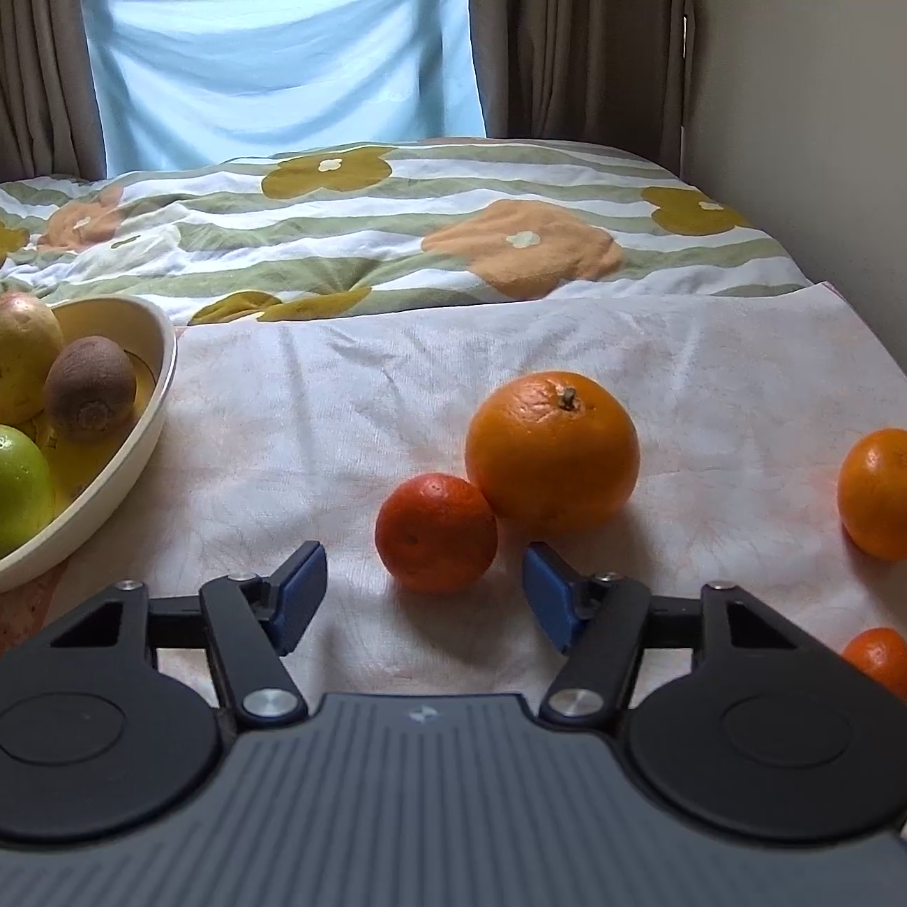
**If the camera pans left, will the white cloth at (292, 426) drift toward the middle of the frame?**
Yes

**To line the orange at (552, 448) up horizontally with the brown kiwi in the image, which way should it not slide, right or left?**
Right

**Hauling the orange at (552, 448) over to the brown kiwi, which side of the orange at (552, 448) is the trailing side, left or right?**
Right

